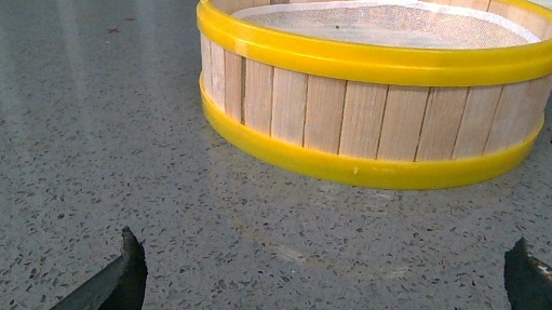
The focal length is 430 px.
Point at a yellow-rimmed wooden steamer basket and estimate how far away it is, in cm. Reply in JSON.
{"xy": [359, 113], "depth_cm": 19.4}
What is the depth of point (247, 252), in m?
0.171
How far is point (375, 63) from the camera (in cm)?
18.0
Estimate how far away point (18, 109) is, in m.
0.271
